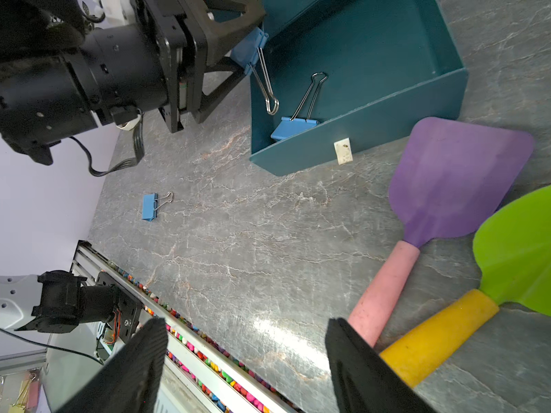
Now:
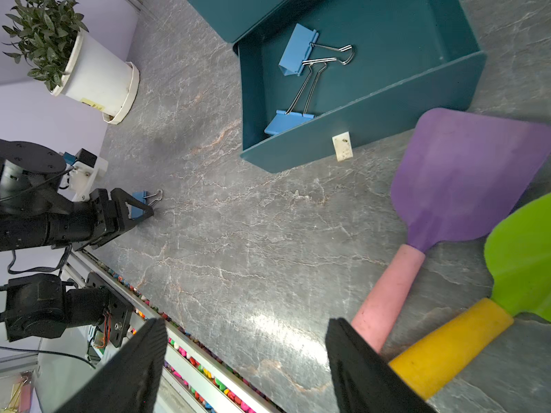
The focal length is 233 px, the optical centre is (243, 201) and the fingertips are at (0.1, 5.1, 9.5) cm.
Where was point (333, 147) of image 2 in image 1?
[335, 152]
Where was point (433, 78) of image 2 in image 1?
[425, 90]
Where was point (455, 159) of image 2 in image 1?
[446, 163]
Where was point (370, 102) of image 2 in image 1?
[369, 111]
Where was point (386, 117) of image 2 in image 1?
[383, 124]
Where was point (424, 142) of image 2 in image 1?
[418, 148]
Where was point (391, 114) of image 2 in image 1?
[388, 122]
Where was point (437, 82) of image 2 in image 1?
[429, 94]
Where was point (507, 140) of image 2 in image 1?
[492, 145]
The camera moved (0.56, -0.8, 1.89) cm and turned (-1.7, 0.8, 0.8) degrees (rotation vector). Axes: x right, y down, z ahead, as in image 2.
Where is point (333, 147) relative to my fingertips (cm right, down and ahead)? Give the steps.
Match in image 1: (335, 152)
Lens distortion: small
With the camera's turn undone = (335, 152) rotated by (1.7, -0.8, -0.8) degrees = (331, 144)
Parallax in y = 144 - 147 = -3 px, too small to triangulate
Estimated depth ≈ 23.1 cm
Right of the camera ≈ 8.9 cm
Down from the camera ≈ -5.0 cm
From the fingertips = (right, down, depth) - fingertips = (8.9, -5.0, 23.1) - (0.1, 5.1, 9.5) = (8.8, -10.1, 13.6) cm
Between the fingers? no
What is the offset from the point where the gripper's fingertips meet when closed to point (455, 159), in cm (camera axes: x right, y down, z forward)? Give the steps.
Match in image 1: (446, 163)
Lens distortion: small
With the camera's turn undone = (446, 163) rotated by (1.7, -0.8, -0.8) degrees = (441, 154)
Parallax in x = 441 - 455 = -14 px
Pixels from centre = 441 - 243 = 198 px
Depth = (focal length * move right - pixels from centre * move ahead) / parallax = (233 * 0.56 - 198 * 1.89) / (-14) = (130.48 - 374.22) / (-14) = -243.74 / (-14) = 17.4 cm
Right of the camera ≈ 15.9 cm
Down from the camera ≈ -2.9 cm
From the fingertips = (right, down, depth) - fingertips = (15.9, -2.9, 17.4) - (0.1, 5.1, 9.5) = (15.8, -8.0, 7.9) cm
Between the fingers? no
